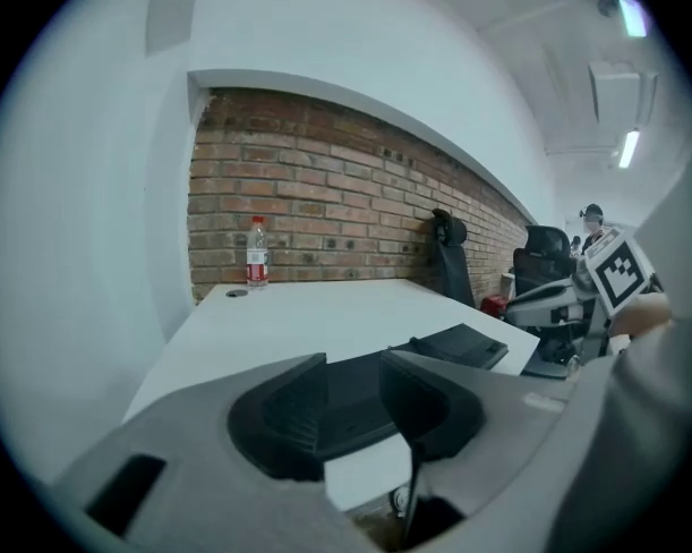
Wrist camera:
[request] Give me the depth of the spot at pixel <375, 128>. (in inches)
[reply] About 22.4 in.
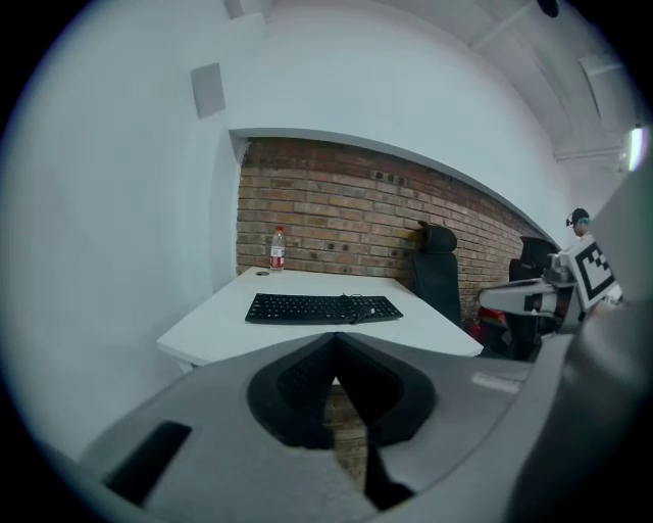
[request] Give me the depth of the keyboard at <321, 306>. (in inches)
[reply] About 16.9 in.
